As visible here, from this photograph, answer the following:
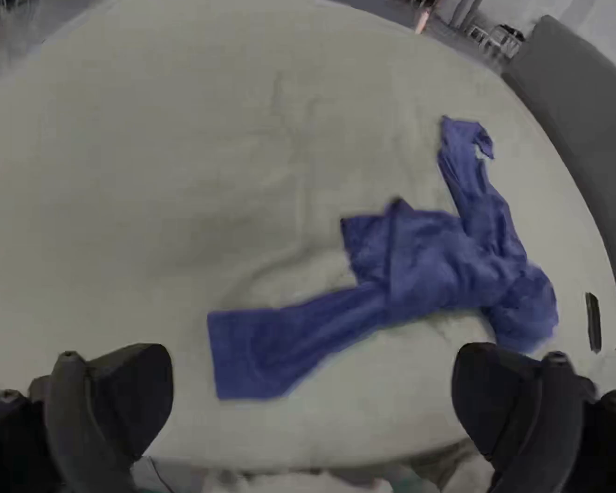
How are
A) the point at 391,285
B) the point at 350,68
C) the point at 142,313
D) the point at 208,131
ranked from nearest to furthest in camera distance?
1. the point at 142,313
2. the point at 391,285
3. the point at 208,131
4. the point at 350,68

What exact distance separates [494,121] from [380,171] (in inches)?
22.83

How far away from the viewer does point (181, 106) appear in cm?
33.8

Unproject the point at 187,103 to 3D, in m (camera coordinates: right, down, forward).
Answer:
(-0.190, -0.217, 0.343)

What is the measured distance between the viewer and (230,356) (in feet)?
0.728

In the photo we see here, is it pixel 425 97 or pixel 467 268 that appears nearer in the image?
pixel 467 268

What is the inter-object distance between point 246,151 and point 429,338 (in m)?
0.326

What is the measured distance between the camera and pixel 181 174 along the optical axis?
0.953ft

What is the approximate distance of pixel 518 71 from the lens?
2.879 ft

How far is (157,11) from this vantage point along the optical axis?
1.619 feet

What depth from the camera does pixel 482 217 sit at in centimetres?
34.8

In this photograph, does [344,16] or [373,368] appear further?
[344,16]

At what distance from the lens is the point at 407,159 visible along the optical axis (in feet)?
1.322

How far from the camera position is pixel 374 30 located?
2.379 feet

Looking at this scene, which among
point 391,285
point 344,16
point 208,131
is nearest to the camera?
point 391,285

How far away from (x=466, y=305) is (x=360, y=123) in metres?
0.331

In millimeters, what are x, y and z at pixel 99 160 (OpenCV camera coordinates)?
(-276, -105, 267)

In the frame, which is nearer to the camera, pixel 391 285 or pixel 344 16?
pixel 391 285

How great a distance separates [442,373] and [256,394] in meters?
0.206

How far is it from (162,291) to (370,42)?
85.6 cm

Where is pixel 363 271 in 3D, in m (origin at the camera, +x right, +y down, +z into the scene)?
(0.061, 0.028, 0.285)

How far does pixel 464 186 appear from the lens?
15.45 inches

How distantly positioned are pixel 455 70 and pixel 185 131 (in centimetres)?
100.0
